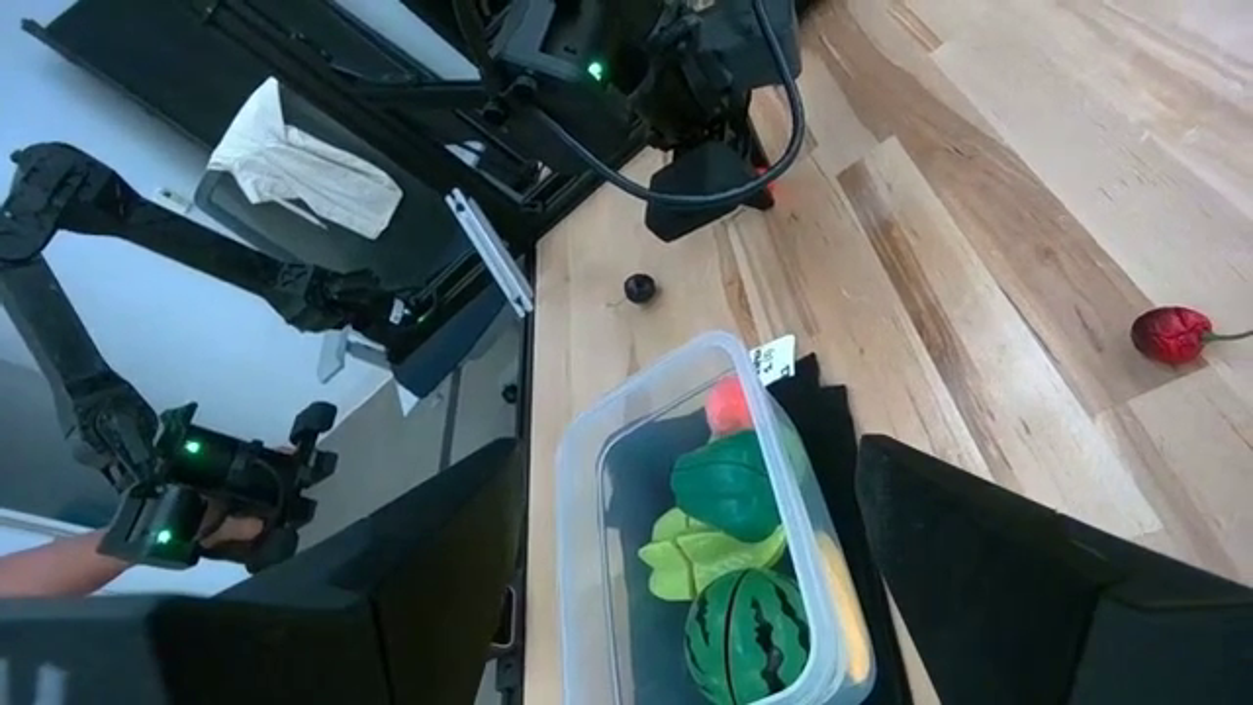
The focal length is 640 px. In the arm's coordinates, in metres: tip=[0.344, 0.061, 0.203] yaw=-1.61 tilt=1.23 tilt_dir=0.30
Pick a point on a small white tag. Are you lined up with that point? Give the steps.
Small white tag: at (772, 355)
Where the gripper would land if lowered straight down: (1070, 695)
Gap right in the picture ≈ -0.083 m
Gap up in the picture ≈ 0.200 m
Picture right, in the arm's axes = (cos(yaw), sin(yaw)) = (cos(-1.61), sin(-1.61)) = (-0.039, -0.999)
Picture up, in the arm's axes = (-sin(yaw), cos(yaw)) = (0.999, -0.039)
Move = gap right × picture right + gap up × picture up = -0.083 × (-0.039, -0.999) + 0.200 × (0.999, -0.039) = (0.203, 0.075) m
Goal = tip + move = (0.344, 0.061) + (0.203, 0.075) = (0.547, 0.136) m
Distance to move = √(0.203² + 0.075²) = 0.216 m
Lined up (within 0.02 m)? 0.216 ≥ 0.02, so no
